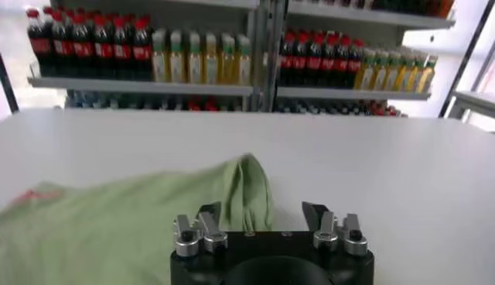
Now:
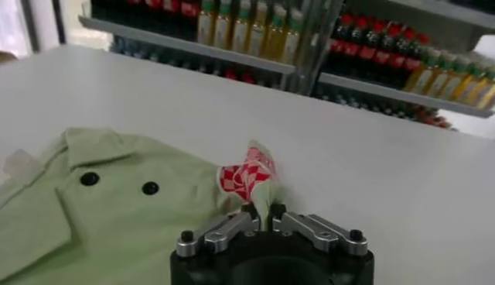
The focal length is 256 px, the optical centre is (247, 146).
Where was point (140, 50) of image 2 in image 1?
[98, 100]
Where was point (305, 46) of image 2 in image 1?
[258, 66]
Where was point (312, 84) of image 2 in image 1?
[271, 100]
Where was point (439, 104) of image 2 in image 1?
[386, 95]
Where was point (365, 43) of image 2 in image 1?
[310, 55]
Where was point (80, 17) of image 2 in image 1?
[29, 78]
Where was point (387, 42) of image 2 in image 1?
[329, 51]
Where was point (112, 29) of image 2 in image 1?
[65, 84]
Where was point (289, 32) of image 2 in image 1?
[241, 57]
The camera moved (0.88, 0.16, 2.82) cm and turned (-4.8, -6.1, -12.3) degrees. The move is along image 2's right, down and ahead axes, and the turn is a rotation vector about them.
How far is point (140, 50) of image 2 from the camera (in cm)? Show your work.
Match in image 1: (98, 100)
Lens distortion: small
Corrected for the turn = (98, 100) rotated by (4.8, 6.1, 12.3) degrees = (144, 53)
Disparity in x = 144 - 140 = 4 px, too small to triangulate
Estimated depth: about 123.2 cm
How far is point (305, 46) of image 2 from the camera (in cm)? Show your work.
Match in image 1: (258, 66)
Lens distortion: small
Corrected for the turn = (258, 66) rotated by (4.8, 6.1, 12.3) degrees = (306, 48)
Disparity in y = 48 - 46 = 2 px, too small to triangulate
Estimated depth: about 101.9 cm
